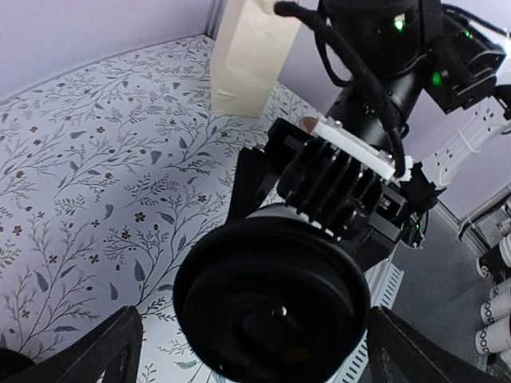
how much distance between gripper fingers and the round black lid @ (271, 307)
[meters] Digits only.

0.010

